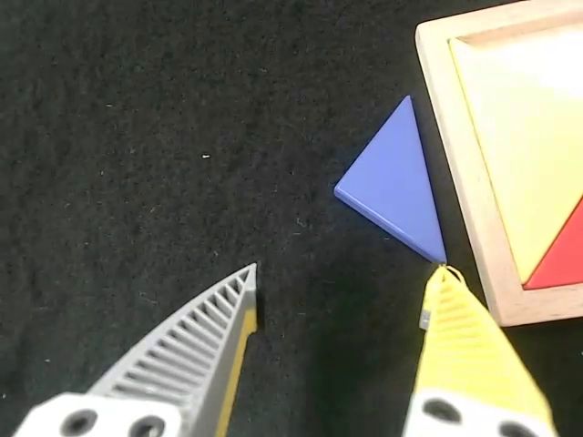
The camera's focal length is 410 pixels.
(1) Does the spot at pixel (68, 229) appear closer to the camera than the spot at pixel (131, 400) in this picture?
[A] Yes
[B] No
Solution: B
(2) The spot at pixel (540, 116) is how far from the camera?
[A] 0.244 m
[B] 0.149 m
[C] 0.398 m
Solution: B
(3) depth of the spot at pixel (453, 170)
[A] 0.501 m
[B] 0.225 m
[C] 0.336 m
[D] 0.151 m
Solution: D
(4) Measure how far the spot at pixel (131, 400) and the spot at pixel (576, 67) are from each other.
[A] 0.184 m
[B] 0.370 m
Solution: A
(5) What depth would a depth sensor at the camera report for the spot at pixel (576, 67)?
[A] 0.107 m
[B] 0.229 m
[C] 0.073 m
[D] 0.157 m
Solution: D
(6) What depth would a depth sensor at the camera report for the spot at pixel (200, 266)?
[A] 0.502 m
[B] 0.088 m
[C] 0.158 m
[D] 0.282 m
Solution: C
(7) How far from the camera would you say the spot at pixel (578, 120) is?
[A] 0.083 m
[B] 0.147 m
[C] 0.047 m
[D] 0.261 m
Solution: B
